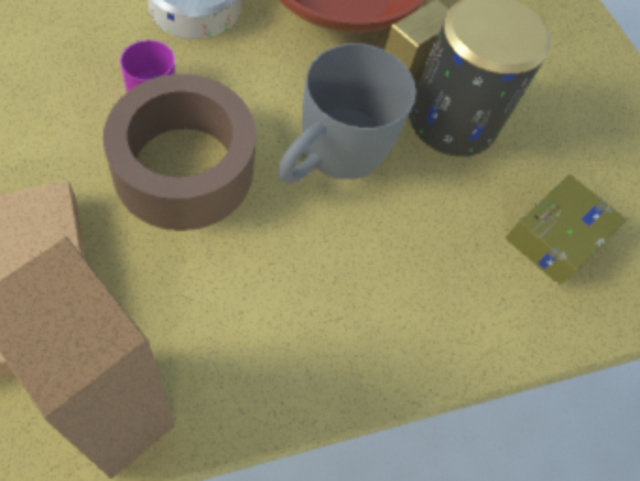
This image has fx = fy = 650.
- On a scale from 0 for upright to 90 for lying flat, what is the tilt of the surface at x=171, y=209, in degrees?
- 0 deg
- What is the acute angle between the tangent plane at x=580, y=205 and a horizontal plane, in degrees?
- 0 deg
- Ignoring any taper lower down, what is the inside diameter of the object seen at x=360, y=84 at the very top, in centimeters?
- 7.6 cm
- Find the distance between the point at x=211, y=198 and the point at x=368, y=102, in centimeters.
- 16.3 cm
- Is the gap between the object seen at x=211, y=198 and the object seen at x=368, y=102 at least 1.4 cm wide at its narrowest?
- yes
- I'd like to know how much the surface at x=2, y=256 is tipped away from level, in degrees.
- 0 deg
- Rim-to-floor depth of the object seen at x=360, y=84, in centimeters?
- 7.0 cm
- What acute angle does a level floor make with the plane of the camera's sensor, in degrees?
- 28 deg
